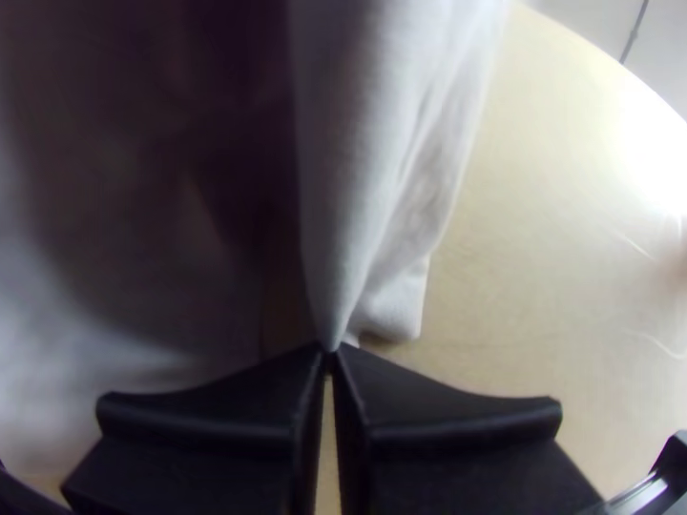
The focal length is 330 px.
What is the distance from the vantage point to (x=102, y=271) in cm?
13.1

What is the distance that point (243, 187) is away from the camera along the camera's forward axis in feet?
0.50

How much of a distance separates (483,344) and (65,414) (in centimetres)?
19.8

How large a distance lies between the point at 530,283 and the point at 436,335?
56mm

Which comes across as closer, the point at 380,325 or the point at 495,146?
the point at 380,325

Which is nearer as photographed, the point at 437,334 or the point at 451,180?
the point at 437,334

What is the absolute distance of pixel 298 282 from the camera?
0.439 ft

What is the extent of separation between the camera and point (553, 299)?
0.449ft

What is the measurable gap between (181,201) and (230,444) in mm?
140

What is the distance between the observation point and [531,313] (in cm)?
13.4

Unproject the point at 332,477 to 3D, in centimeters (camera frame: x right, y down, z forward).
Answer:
(-0.3, 8.3, 10.4)

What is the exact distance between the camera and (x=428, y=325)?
0.13m

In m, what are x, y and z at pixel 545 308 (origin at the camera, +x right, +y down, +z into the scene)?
(0.097, 0.024, 0.135)

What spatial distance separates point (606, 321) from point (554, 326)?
0.04 meters

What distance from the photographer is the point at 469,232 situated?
0.503 ft

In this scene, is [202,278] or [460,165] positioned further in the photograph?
[460,165]

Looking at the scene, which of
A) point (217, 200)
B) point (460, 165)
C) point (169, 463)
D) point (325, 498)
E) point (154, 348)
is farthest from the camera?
point (460, 165)

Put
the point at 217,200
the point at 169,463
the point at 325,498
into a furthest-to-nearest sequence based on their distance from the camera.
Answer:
the point at 217,200, the point at 325,498, the point at 169,463

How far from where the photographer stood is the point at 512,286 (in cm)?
14.0

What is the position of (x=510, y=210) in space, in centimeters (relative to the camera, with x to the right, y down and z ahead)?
(9.0, -2.6, 16.0)

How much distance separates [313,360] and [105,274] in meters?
0.12

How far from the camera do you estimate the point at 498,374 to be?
122mm

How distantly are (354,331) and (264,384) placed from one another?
0.224 ft
